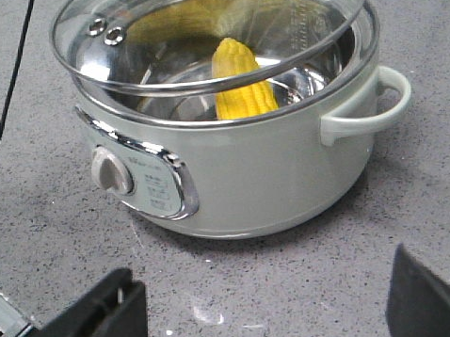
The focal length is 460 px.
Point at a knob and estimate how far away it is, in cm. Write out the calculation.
Location: (110, 174)
Endpoints: (92, 156), (128, 192)
Span in the image = √((128 − 92)² + (192 − 156)²) = 51 px
Real span ≈ 3.5 cm
Distance from the camera = focal length × real span / span in the image = 460 × 3.5 / 51 = 31.6 cm
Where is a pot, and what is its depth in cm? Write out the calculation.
Location: (204, 176)
Endpoints: (86, 134), (378, 48)
Span in the image = √((378 − 86)² + (134 − 48)²) = 304 px
Real span ≈ 21.4 cm
Distance from the camera = focal length × real span / span in the image = 460 × 21.4 / 304 = 32.4 cm
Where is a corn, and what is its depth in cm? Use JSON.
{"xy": [233, 58], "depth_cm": 40.9}
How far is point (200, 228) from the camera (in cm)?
34.8
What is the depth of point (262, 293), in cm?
35.0
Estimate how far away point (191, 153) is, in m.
0.296
